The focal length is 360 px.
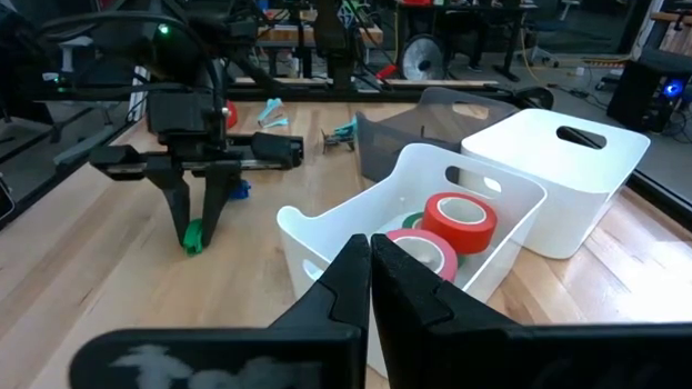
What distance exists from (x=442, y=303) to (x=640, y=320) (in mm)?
323

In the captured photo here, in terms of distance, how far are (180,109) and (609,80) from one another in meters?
4.299

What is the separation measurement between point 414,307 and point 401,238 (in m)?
0.200

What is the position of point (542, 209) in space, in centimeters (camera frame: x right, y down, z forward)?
(17.7, 1.3, 32.4)

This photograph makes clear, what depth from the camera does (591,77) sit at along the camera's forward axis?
11.614 feet

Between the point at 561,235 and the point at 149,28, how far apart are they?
387 millimetres

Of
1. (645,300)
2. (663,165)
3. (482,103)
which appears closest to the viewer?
(645,300)

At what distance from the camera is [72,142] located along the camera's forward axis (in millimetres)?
2404

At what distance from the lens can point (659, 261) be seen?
1.146ft

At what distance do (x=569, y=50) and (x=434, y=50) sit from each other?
6.680 ft

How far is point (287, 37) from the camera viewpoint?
1.593 meters

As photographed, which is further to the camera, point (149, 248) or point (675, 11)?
point (675, 11)

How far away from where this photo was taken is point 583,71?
3562mm

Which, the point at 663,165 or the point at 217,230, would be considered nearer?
the point at 217,230

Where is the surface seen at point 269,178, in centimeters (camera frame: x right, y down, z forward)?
(-9.9, -2.1, 46.6)

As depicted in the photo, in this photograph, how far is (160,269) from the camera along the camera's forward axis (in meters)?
0.320

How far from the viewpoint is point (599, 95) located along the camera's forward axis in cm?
348.1

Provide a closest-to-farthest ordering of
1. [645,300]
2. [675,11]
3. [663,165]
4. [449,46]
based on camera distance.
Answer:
[645,300], [663,165], [675,11], [449,46]

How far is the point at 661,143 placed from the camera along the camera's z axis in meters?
2.559

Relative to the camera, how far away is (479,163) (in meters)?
0.338

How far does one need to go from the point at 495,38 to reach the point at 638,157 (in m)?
4.248

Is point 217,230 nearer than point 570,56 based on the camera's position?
Yes

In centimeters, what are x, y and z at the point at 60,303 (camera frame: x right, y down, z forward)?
(-22.9, 8.8, 28.4)
